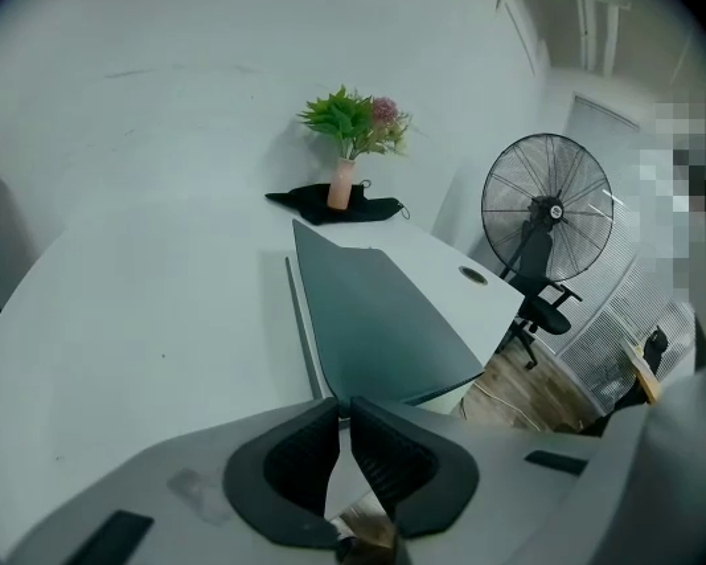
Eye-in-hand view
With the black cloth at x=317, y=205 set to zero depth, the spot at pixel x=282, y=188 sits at 3.7 inches.
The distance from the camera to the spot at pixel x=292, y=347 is 5.7 inches.
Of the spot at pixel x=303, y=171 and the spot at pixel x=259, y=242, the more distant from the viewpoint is the spot at pixel x=303, y=171.
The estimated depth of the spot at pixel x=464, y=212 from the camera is 49.9 inches.
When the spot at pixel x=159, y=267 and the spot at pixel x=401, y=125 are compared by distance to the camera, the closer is the spot at pixel x=159, y=267.
